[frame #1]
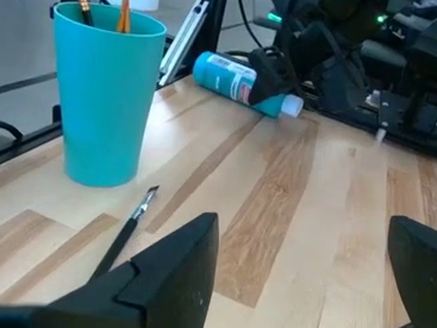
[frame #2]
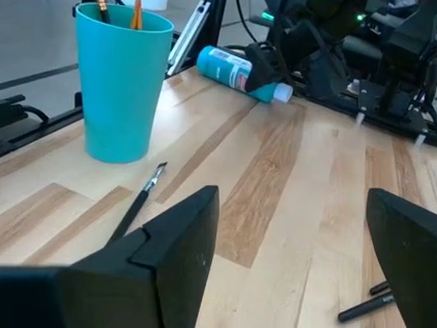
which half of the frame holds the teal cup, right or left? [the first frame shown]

left

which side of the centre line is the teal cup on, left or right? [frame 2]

left

